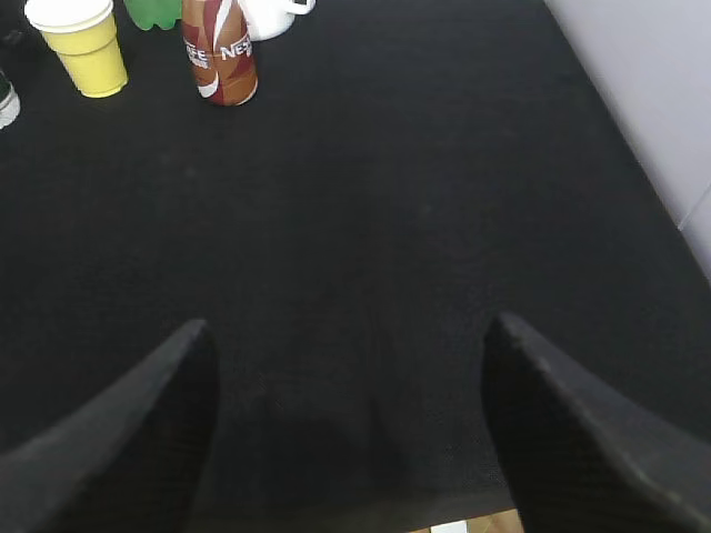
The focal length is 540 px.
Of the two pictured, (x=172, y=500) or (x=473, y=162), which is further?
(x=473, y=162)

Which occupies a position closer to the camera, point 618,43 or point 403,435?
point 403,435

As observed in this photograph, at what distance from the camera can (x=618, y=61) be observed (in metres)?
0.51

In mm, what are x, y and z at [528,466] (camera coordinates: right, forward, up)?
(31, 99, -40)

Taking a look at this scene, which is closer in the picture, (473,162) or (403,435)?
(403,435)

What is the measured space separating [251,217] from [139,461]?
0.36 m

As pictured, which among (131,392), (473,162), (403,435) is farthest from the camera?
(473,162)

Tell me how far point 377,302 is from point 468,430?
0.10 meters

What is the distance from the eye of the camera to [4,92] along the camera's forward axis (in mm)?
485

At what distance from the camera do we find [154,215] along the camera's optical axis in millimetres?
432

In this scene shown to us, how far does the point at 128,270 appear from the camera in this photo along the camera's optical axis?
0.40 m

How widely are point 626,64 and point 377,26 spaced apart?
24.0 cm

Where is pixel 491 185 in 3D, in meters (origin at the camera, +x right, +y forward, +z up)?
(0.107, 0.439, 0.049)

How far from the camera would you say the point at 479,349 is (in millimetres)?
361

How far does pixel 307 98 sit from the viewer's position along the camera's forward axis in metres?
0.50

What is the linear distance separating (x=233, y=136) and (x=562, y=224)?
28.4 centimetres

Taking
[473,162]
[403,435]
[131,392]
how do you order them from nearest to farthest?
[131,392], [403,435], [473,162]

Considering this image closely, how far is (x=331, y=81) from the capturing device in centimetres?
51.6

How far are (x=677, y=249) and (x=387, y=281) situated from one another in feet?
0.70

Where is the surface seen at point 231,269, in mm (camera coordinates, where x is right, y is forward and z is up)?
(-93, 402, -17)

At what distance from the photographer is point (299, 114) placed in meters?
0.49

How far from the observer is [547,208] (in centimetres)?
42.5

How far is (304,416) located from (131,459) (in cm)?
27.4
